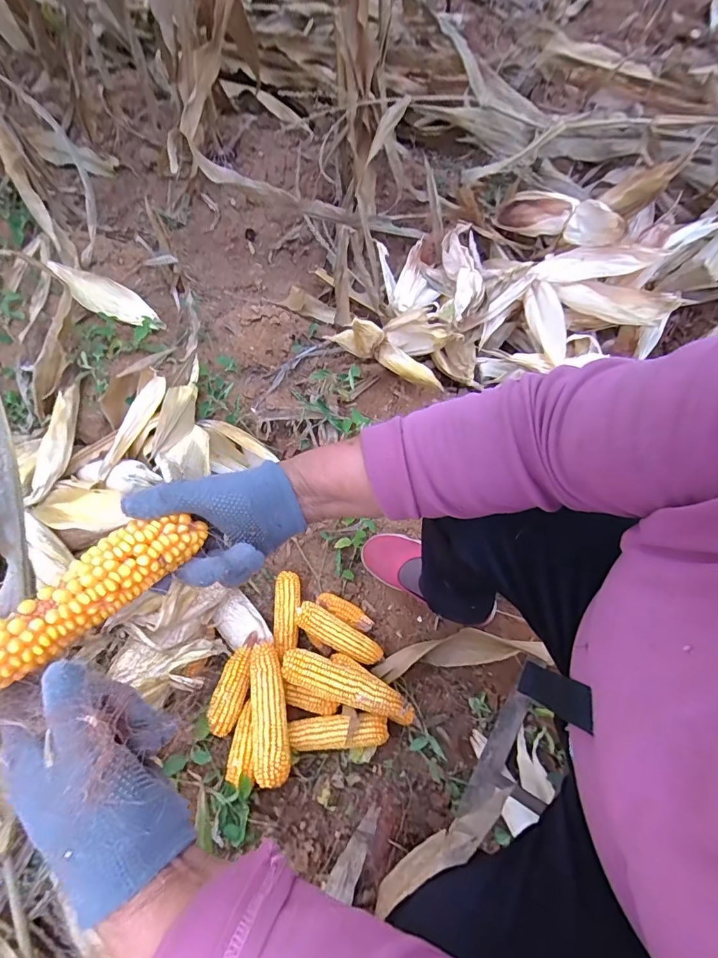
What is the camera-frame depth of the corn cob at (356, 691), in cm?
65.7
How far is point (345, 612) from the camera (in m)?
0.73
